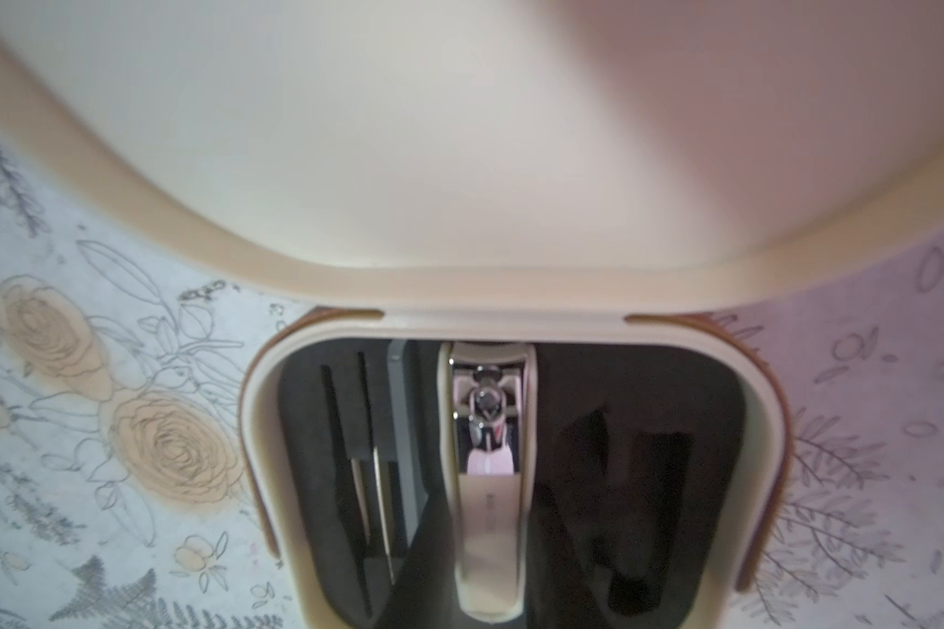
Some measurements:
Right now, the small clipper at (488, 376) is 39 mm from the gripper tips.
